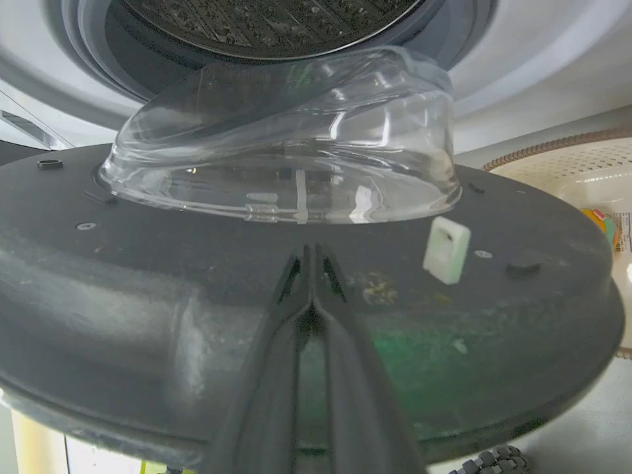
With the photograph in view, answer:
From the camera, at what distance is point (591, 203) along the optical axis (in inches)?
18.90

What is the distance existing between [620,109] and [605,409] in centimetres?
42.9

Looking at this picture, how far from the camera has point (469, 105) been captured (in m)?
0.38

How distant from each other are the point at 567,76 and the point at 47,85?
48.8cm

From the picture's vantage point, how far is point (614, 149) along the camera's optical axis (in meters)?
0.36

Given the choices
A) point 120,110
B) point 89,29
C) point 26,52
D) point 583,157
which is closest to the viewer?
point 89,29

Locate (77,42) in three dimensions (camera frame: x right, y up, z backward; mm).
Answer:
(-176, 144, -224)

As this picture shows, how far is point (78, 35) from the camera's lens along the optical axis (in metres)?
0.21

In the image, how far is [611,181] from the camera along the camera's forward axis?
1.488 ft

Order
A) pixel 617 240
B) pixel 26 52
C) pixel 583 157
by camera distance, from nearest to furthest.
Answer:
pixel 26 52 → pixel 583 157 → pixel 617 240

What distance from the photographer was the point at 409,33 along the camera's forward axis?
335mm

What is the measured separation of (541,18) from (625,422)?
55.9 cm

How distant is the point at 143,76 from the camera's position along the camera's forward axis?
315 millimetres

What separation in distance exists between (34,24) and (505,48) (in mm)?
354

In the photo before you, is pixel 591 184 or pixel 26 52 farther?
pixel 591 184

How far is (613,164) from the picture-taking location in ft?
1.33

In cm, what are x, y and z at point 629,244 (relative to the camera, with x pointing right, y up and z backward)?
(43.2, -1.0, -44.5)

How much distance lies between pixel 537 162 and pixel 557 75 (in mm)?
158

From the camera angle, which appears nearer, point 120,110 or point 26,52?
point 26,52

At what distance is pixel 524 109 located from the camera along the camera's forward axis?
1.257 ft

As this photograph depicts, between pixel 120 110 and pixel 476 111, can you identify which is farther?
pixel 476 111

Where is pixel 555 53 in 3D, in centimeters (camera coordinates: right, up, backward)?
(19.7, 15.1, -26.3)

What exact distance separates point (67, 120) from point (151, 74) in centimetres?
11.5
